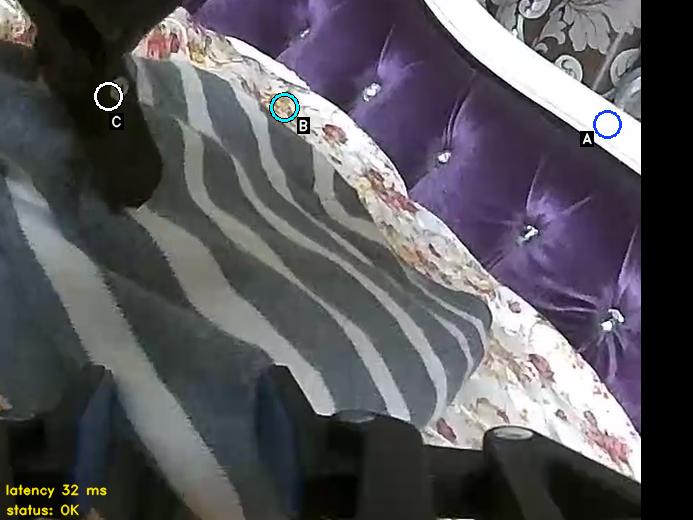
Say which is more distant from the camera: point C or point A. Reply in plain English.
Looks like point A.
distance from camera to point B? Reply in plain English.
Roughly 56.1 cm from the viewpoint.
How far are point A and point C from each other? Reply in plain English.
I'd say 51.1 cm.
